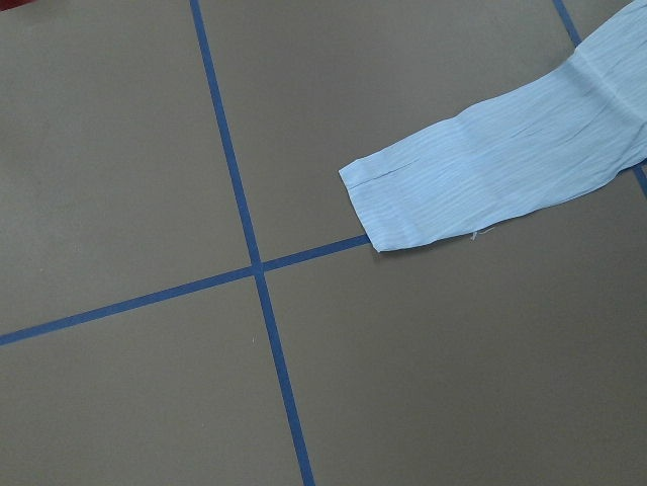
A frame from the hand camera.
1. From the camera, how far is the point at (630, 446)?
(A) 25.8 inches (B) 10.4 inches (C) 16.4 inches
(C) 16.4 inches
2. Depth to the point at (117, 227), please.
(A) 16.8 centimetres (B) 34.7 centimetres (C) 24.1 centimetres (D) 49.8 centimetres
(D) 49.8 centimetres
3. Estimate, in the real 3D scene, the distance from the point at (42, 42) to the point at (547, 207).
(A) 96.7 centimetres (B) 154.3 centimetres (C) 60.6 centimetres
(C) 60.6 centimetres
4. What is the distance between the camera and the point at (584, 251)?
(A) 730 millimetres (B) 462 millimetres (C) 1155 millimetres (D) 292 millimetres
(B) 462 millimetres
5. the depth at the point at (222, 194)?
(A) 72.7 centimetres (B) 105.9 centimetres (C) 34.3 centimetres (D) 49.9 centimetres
(D) 49.9 centimetres
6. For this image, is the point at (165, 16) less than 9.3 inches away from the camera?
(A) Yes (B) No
(B) No
